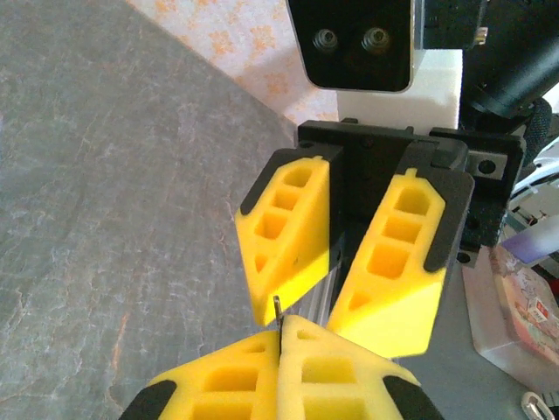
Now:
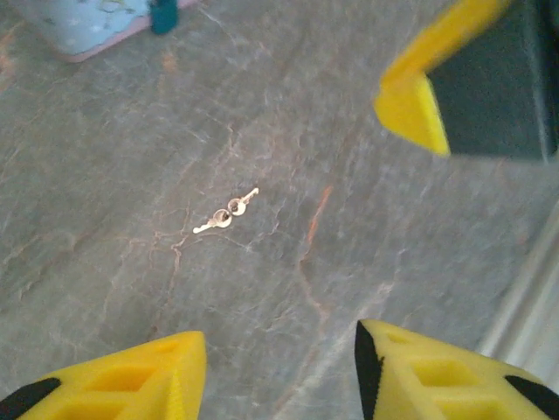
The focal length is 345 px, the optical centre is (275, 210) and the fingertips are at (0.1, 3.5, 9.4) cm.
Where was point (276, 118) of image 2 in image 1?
[66, 270]
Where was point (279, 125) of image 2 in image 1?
[69, 276]
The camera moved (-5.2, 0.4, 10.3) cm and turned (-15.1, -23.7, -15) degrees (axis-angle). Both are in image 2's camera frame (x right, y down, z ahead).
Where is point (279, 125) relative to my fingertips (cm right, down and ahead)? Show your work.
Match in image 1: (69, 276)
Lens distortion: small
With the camera's turn undone = (69, 276) rotated by (15.1, 23.7, 15) degrees = (234, 151)
Parallax in x = 234 - 279 = -45 px
Pixels from centre = 234 - 275 = -41 px
Depth = (focal length * move right - pixels from centre * move ahead) / parallax = (345 * (-5.2) - (-41) * 10.3) / (-45) = (-1794 - (-422.3)) / (-45) = -1371.7 / (-45) = 30.5 cm
Right of the camera = (x - centre x) * depth / focal length = (279 - 275) * 30.5 / 345 = 0.4 cm
Down from the camera = (y - centre y) * depth / focal length = (125 - 210) * 30.5 / 345 = -7.5 cm
From the fingertips = (right, down, depth) - fingertips = (0.4, -7.5, 30.5) - (0.1, 3.5, 9.4) = (0.3, -11.0, 21.1) cm
Between the fingers? no
